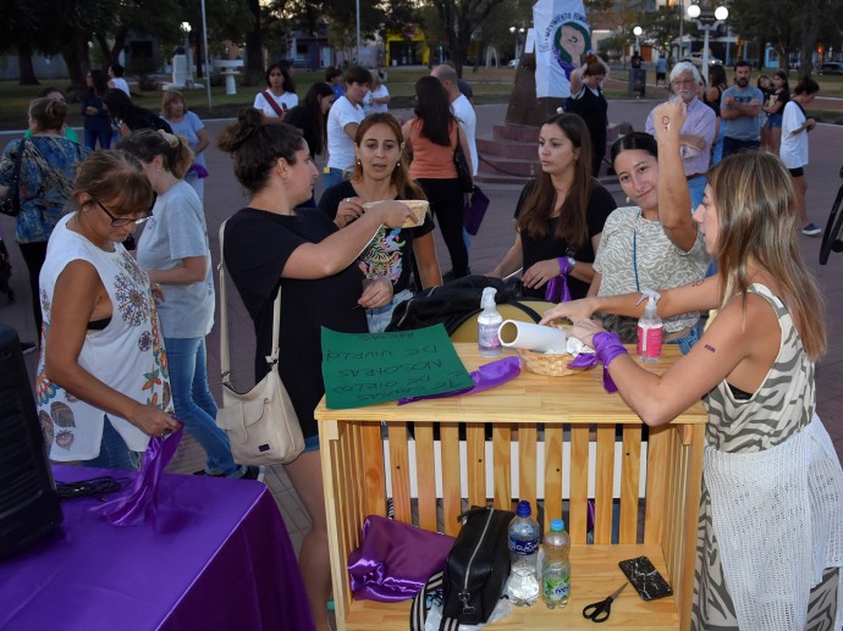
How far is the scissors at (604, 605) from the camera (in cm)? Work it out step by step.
Opposite edges: (581, 612), (627, 585)
Real span across the line of sight ≈ 16.4 cm
Apparent span = √((627 - 581)² + (612 - 585)²) = 53 px
Focal length ≈ 800 px
Distance = focal length × real span / apparent span = 800 × 16.4 / 53 = 247.5 cm
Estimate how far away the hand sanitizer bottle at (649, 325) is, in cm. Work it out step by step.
Opposite edges: (650, 289), (648, 362)
Real span across the line of sight ≈ 22.8 cm
Apparent span = √((650 - 648)² + (362 - 289)²) = 73 px
Distance = focal length × real span / apparent span = 800 × 22.8 / 73 = 249.9 cm
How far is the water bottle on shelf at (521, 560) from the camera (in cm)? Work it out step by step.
Opposite edges: (525, 500), (523, 606)
Real span across the line of sight ≈ 33.7 cm
Apparent span = √((525 - 523)² + (606 - 500)²) = 106 px
Distance = focal length × real span / apparent span = 800 × 33.7 / 106 = 254.3 cm
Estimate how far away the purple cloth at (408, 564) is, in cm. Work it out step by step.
Opposite edges: (348, 559), (447, 559)
Real span across the line of sight ≈ 32.8 cm
Apparent span = 447 - 348 = 99 px
Distance = focal length × real span / apparent span = 800 × 32.8 / 99 = 265.1 cm
